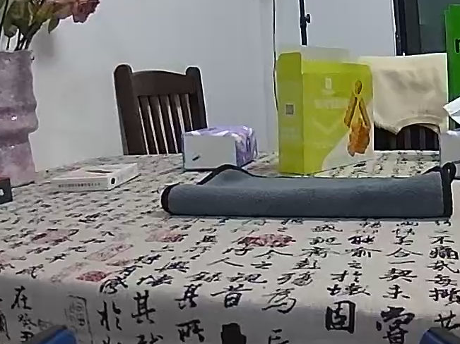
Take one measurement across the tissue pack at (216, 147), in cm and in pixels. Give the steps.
Physical size ≈ 13.6 cm
Opposite edges: (183, 151), (256, 143)
Size in the image = √((256 - 183)² + (151 - 143)²) = 73 px
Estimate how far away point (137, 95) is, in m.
1.40
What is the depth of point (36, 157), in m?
1.09
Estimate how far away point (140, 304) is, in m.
0.34
